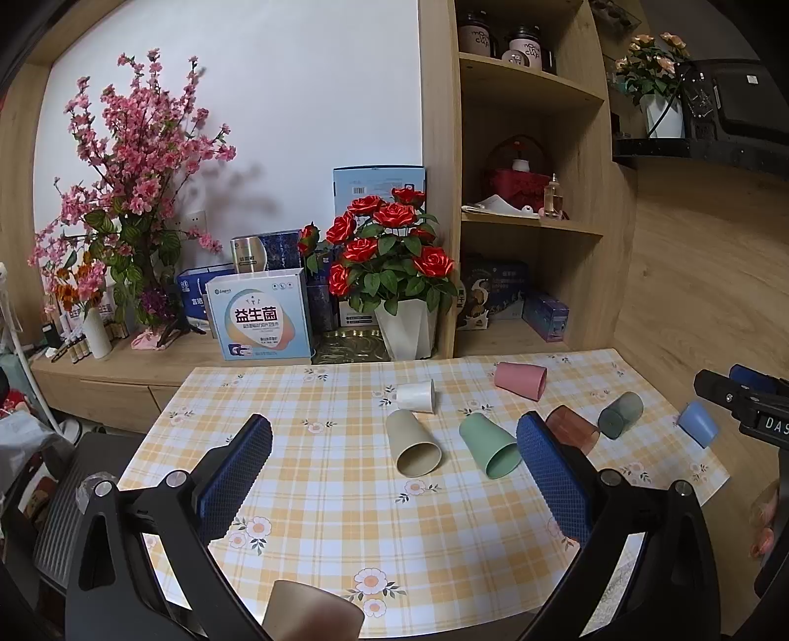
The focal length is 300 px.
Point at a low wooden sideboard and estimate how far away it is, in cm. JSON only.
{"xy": [132, 379], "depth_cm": 68.6}
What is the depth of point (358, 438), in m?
0.510
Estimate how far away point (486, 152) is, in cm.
81.8
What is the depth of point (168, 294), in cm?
87.3
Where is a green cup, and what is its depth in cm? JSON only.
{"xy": [491, 446], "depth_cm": 40.2}
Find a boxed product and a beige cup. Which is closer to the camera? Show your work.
Boxed product: at (261, 319), depth ≈ 75.4 cm
Beige cup: at (404, 439), depth ≈ 42.6 cm
Comparison: 42.6 < 75.4
Answer: beige cup
